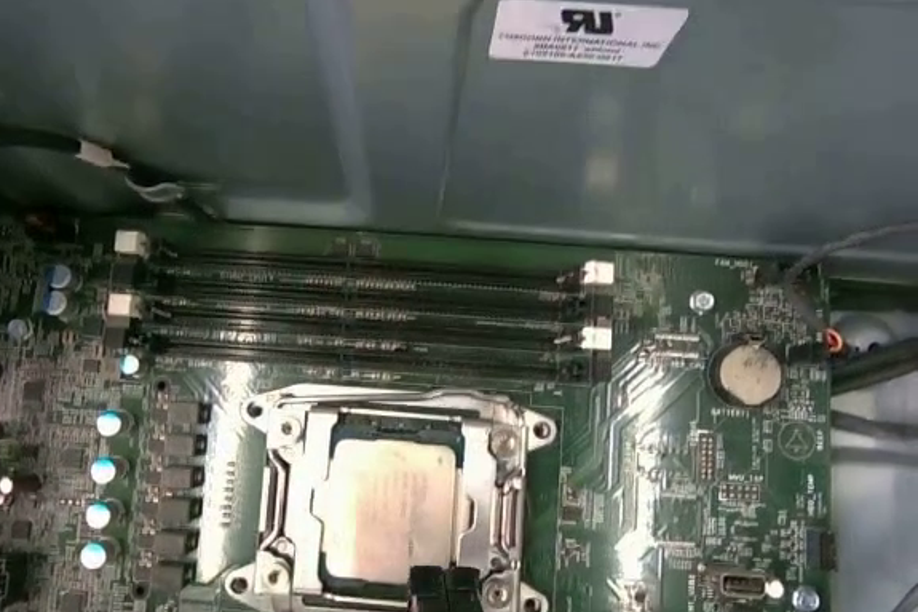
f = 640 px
Does the width of the round coin battery at pixel (743, 374) exceed 4 cm? Return a boolean. Answer: False
Can you measure the square socket at pixel (269, 513) to the chip at pixel (387, 513)? Answer: 3.8 cm.
Measure how far the round coin battery at pixel (743, 374) and the silver frame cover at pixel (513, 441) are from each other. Answer: 7.8 cm.
